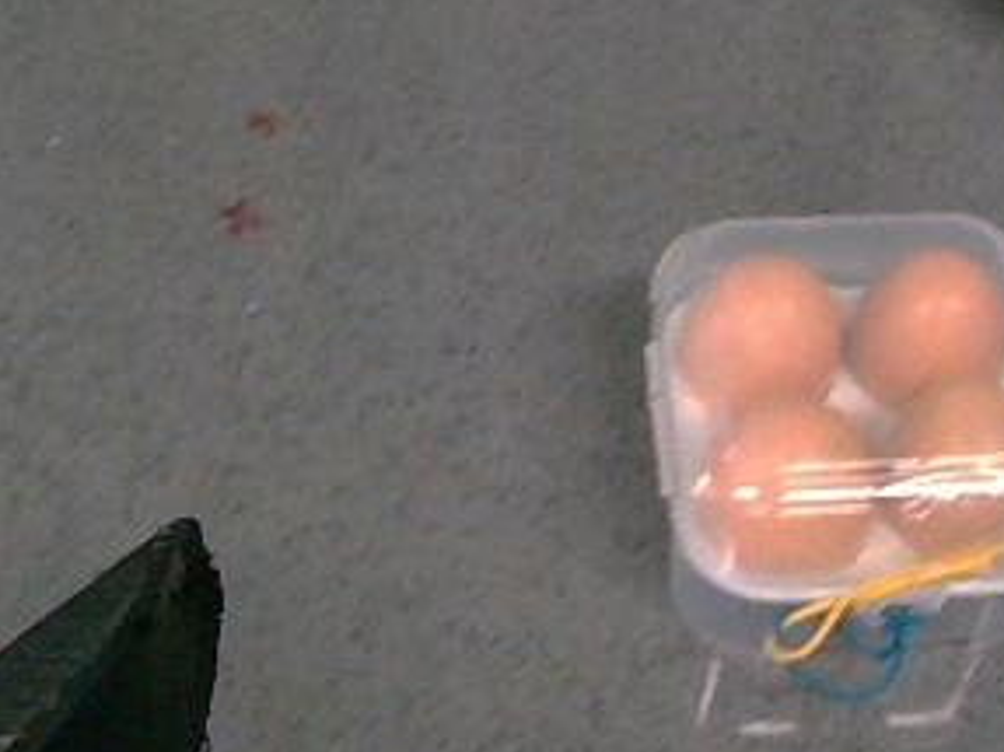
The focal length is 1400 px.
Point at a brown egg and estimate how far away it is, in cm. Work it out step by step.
Pixel: (928, 323)
Edge pixels: (903, 256), (942, 379)
Span in pixels = √((942 - 903)² + (379 - 256)²) = 129 px
Physical span ≈ 3.4 cm
Depth = focal length · physical span / span in pixels = 1400 · 3.4 / 129 = 36.9 cm
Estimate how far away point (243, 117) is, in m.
0.474
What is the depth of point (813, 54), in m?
0.529
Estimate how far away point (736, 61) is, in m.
0.520
